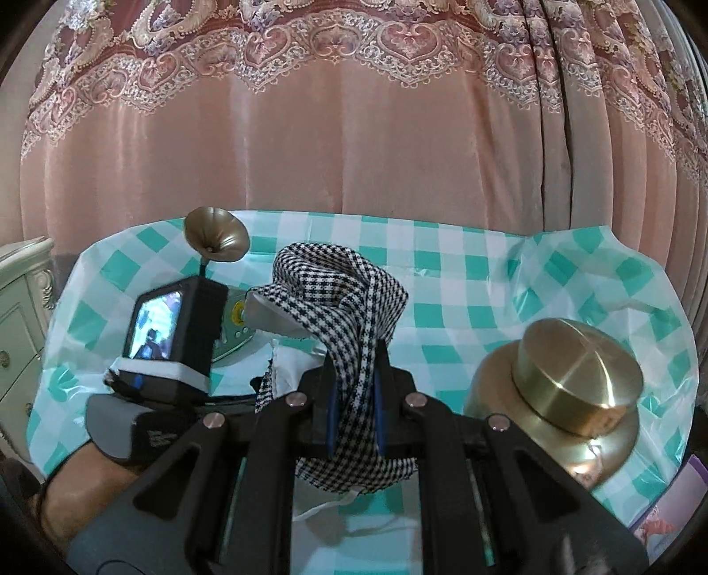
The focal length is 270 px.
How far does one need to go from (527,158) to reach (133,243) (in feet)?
2.482

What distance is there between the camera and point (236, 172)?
52.9 centimetres

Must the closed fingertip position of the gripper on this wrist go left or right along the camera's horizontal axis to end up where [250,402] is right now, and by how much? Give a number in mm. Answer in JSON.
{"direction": "left", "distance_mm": 59}

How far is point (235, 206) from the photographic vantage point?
1.844 ft

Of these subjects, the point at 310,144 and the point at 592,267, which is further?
the point at 310,144

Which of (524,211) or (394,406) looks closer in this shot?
(394,406)

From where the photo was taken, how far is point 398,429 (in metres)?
0.068

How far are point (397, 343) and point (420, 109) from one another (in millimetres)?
438

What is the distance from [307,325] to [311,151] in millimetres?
496

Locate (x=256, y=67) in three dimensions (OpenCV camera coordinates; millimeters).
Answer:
(-199, -409, 393)

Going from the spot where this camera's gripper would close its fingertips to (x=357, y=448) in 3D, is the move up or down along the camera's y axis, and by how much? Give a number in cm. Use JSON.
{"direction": "down", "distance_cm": 3.1}

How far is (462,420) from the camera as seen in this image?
0.069 metres

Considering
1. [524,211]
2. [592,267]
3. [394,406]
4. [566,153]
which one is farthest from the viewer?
[524,211]

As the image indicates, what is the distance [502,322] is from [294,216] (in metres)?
0.476

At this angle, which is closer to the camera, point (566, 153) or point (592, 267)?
point (592, 267)

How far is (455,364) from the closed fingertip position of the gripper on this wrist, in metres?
0.296

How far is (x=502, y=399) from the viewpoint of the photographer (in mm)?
123

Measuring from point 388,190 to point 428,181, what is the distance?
3.44 inches

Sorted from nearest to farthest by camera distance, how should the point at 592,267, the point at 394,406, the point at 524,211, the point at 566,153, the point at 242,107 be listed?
the point at 394,406 < the point at 592,267 < the point at 566,153 < the point at 242,107 < the point at 524,211

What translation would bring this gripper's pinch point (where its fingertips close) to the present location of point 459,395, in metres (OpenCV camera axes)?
(0.128, 0.117, 0.178)

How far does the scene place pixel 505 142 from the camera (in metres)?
0.463

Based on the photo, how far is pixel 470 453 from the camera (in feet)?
0.199

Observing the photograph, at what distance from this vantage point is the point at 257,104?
446 millimetres

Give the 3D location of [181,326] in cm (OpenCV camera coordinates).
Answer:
(-8.8, 2.6, 11.3)

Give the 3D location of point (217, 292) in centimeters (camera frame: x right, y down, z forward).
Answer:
(-8.0, 1.0, 14.0)

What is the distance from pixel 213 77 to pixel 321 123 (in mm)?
294

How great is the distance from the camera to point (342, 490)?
90 mm
